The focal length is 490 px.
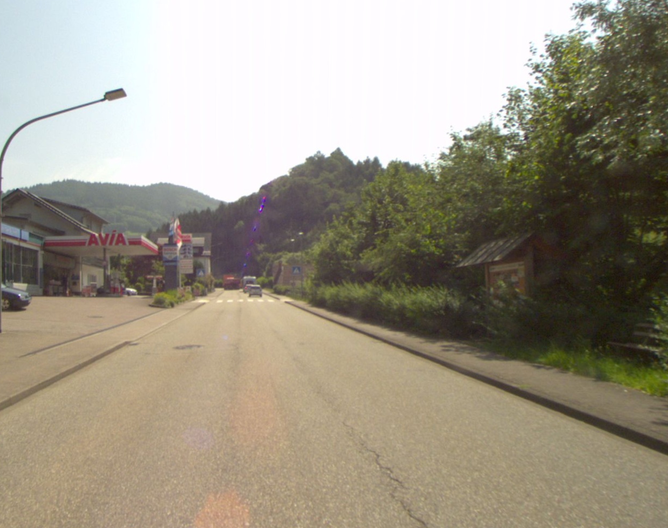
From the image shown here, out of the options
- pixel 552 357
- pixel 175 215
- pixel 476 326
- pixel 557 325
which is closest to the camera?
pixel 552 357

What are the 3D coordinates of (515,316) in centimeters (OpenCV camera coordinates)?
(369, 115, 1140)

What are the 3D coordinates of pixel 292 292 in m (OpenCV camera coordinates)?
(-5.12, 3.24, 55.31)

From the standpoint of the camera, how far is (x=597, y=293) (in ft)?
43.6

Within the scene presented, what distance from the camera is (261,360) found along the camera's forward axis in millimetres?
10384

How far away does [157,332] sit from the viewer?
688 inches

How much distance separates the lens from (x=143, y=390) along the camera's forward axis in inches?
296

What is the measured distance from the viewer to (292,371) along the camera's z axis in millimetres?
9382

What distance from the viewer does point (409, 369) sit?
1050 centimetres

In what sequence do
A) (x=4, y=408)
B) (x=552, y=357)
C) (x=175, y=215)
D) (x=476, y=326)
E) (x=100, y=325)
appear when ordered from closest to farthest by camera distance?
(x=4, y=408), (x=552, y=357), (x=476, y=326), (x=100, y=325), (x=175, y=215)

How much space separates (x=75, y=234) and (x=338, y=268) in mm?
26284

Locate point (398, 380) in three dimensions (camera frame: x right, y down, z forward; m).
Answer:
(1.04, 2.09, 8.99)

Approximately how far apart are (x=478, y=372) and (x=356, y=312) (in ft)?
46.2

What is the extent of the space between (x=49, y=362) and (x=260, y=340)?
6141 mm

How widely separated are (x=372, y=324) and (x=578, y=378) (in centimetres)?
1148

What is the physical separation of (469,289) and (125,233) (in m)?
29.0

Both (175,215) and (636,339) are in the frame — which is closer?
(636,339)

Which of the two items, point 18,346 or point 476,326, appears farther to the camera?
point 476,326

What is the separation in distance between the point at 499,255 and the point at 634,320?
3.02 meters

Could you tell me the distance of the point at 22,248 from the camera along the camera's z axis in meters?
31.9

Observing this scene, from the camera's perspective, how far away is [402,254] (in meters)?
21.9

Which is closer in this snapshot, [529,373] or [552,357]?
[529,373]

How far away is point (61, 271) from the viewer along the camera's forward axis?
43.0 metres
